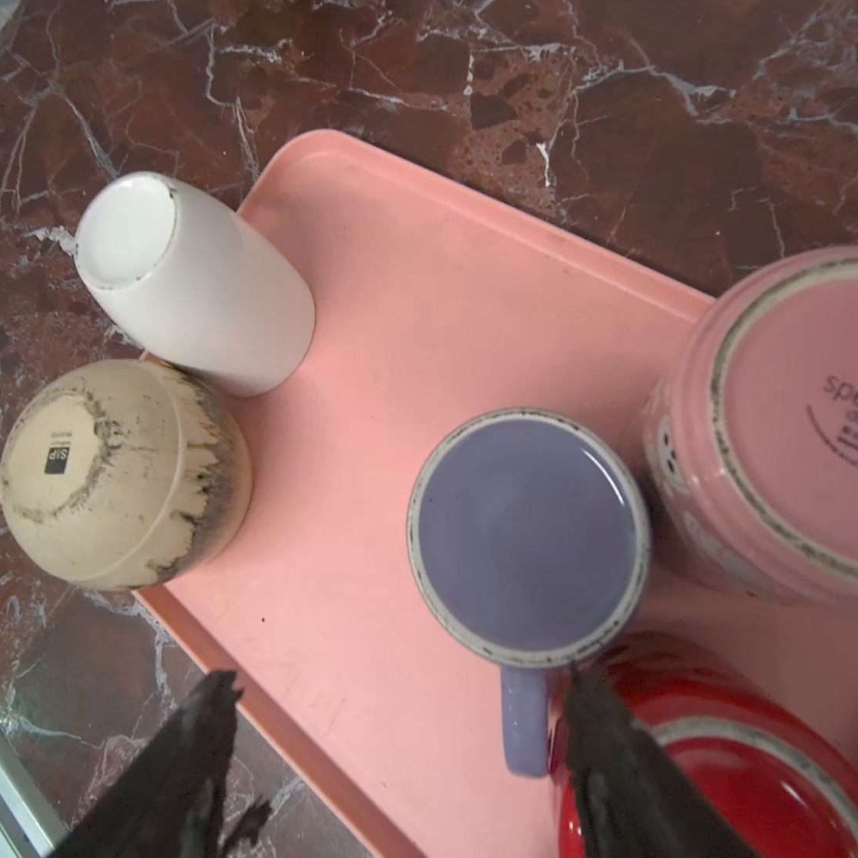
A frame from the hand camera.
Q: What's the distance from the claw tips to the pink tray at (394, 314)?
A: 21.7 centimetres
